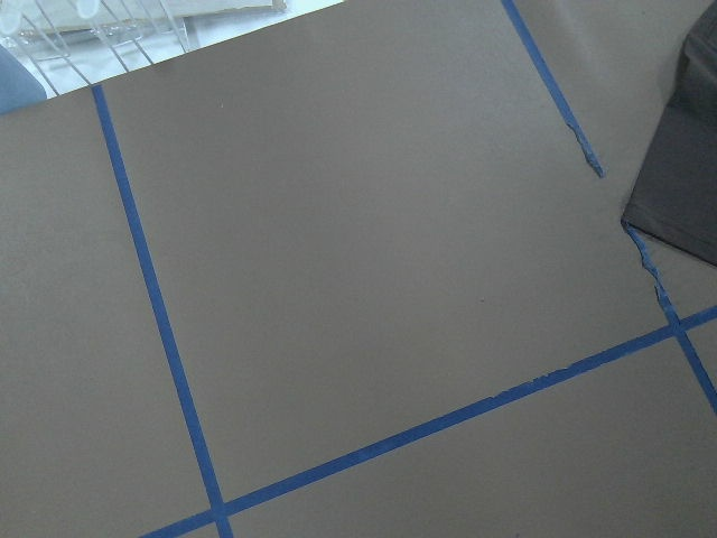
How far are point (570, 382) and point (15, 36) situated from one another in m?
0.627

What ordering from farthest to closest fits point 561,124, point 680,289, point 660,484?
point 561,124
point 680,289
point 660,484

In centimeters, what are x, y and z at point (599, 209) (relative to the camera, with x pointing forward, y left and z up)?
(46.3, -21.4, 5.6)

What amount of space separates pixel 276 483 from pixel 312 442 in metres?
0.042

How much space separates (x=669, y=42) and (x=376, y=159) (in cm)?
31.1

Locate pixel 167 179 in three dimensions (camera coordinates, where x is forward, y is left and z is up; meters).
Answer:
(0.473, 0.174, 0.084)

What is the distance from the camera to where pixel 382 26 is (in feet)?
1.667

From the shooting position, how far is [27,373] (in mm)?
433

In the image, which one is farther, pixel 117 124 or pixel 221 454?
pixel 117 124

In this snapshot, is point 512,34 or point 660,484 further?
point 512,34

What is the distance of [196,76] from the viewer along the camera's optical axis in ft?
1.630

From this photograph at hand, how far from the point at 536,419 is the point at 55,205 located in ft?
1.495

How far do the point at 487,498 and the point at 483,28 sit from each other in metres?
0.427

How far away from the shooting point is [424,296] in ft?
1.464

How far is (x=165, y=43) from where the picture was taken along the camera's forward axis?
575 mm

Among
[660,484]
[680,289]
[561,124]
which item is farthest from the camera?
[561,124]

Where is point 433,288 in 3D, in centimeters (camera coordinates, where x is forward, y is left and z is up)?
(44.8, -6.3, -1.4)

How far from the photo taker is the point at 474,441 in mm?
418

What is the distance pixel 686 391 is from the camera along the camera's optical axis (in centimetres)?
42.6

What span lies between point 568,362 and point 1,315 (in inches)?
18.95

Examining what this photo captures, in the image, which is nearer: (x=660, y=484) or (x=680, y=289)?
(x=660, y=484)

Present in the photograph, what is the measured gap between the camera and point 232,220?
464mm

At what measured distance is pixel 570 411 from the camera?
0.423m
